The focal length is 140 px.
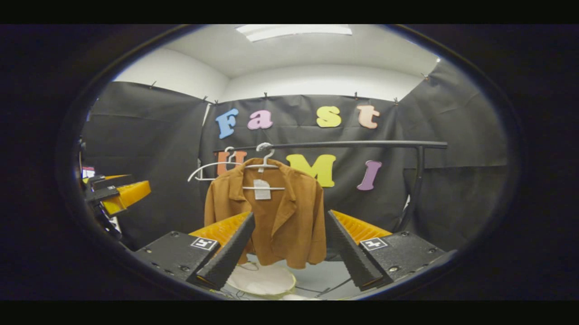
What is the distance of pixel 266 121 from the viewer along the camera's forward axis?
3.208ft

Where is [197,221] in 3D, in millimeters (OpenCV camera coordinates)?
(-862, 509, 963)

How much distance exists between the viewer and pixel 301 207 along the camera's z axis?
44.2 centimetres

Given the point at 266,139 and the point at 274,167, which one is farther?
the point at 266,139

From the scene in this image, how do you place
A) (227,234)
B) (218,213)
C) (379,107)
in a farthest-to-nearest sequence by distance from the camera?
(379,107) → (218,213) → (227,234)

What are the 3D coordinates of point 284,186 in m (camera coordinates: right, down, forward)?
(-0.018, 0.049, 0.451)

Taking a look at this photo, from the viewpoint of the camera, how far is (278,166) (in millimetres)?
436

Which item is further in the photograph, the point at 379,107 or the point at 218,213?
the point at 379,107

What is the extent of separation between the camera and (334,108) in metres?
0.852

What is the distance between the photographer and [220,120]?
1.028m

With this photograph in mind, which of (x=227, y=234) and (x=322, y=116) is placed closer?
(x=227, y=234)

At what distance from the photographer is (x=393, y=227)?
2.382ft

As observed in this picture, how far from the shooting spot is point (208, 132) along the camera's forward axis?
3.361 ft

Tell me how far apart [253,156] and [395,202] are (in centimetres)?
117.5

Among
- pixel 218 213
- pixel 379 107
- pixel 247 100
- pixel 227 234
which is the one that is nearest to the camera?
pixel 227 234

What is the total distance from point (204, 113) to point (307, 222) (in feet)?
4.041

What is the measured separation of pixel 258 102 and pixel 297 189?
96.3cm

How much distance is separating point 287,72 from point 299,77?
0.181m

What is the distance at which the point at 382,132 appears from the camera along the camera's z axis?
0.740 meters

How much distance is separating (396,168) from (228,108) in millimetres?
1467

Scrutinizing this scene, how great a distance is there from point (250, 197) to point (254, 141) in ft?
2.368

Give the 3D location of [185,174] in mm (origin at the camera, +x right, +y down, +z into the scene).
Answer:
(-865, 10, 876)

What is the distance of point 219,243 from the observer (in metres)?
0.073
